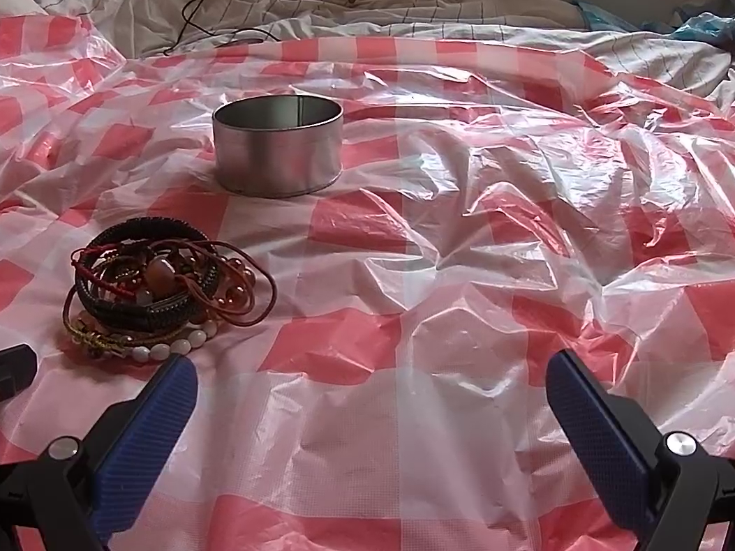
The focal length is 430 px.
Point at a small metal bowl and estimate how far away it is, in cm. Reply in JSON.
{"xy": [278, 146], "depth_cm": 27.4}
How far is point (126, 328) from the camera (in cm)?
17.0
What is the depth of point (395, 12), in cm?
82.2
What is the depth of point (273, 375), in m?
0.152
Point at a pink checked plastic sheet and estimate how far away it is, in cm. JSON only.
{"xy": [375, 496], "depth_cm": 11.4}
